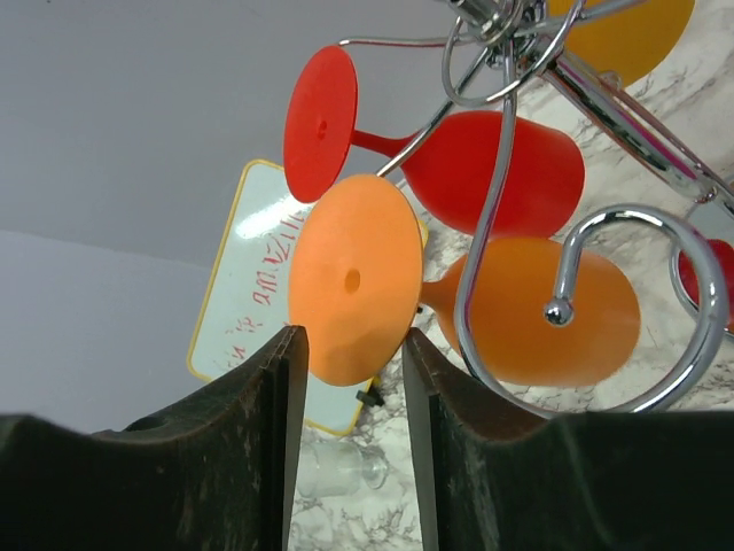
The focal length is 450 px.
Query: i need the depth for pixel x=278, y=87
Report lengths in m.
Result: 0.555 m
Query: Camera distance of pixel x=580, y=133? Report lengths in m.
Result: 0.487 m
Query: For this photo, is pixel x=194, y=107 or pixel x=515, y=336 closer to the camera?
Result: Pixel x=515, y=336
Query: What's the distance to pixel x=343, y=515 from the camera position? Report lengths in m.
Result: 0.692 m
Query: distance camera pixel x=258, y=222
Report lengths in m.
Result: 0.651 m
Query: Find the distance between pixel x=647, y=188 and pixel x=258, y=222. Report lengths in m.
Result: 0.482 m
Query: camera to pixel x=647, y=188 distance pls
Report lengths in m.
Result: 0.416 m
